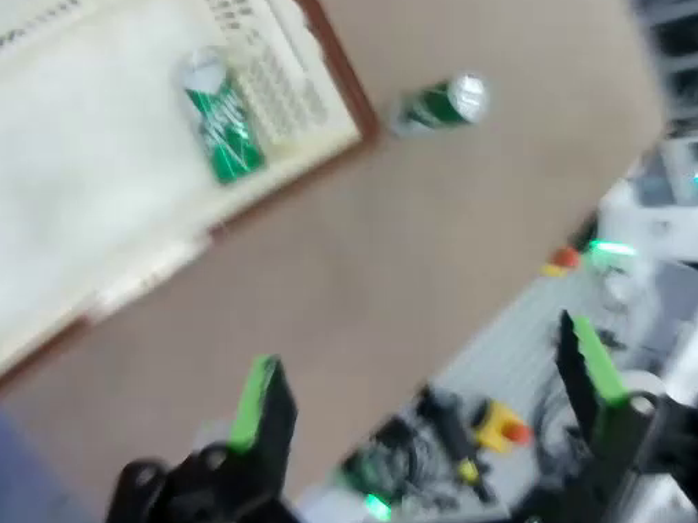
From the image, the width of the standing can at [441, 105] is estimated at 5.0 cm.
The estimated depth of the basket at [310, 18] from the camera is 33.3 cm.
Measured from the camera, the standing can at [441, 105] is 51.6 cm away.
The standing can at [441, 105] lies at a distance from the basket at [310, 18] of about 21.3 cm.
